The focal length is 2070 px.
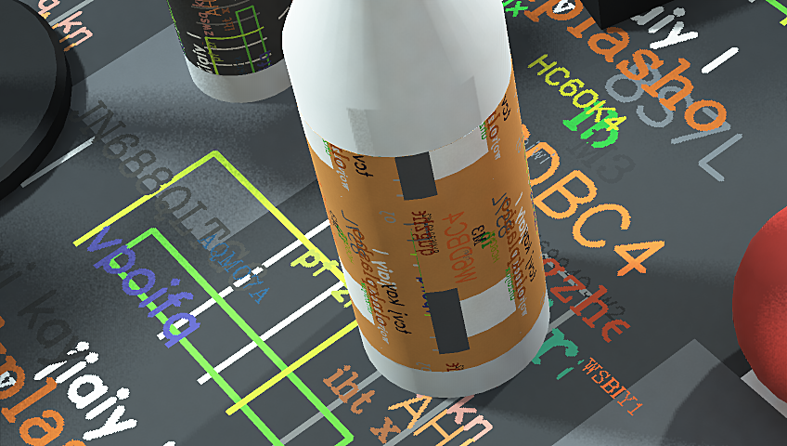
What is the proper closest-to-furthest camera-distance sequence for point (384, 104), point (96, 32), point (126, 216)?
point (384, 104), point (126, 216), point (96, 32)

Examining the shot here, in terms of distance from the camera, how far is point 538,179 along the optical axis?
0.73 m

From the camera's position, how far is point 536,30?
0.78m

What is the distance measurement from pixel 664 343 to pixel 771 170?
82mm

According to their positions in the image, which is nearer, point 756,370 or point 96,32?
point 756,370

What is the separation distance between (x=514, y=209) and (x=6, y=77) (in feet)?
0.81

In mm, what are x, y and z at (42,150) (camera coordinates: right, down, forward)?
(-131, -27, 771)

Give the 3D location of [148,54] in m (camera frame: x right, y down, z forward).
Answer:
(-0.095, -0.066, 0.805)

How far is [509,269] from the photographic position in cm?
64.4

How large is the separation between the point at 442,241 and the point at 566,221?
11.2 centimetres

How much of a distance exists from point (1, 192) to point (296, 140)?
0.11 meters

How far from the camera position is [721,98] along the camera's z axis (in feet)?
2.45

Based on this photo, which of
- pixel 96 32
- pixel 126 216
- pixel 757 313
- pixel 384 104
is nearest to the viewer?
pixel 384 104

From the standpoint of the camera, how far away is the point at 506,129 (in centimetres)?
60.6

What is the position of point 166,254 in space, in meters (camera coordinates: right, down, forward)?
(-0.081, 0.011, 0.739)

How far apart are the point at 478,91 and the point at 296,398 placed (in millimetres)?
155

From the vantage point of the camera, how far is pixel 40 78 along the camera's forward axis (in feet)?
2.58

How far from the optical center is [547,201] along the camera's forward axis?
0.73 m

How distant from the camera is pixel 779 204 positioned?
711mm

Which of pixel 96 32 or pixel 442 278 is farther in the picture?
pixel 96 32

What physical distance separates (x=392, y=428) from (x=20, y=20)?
24.4 centimetres

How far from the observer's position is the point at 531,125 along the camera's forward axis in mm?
751

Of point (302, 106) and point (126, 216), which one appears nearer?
point (302, 106)
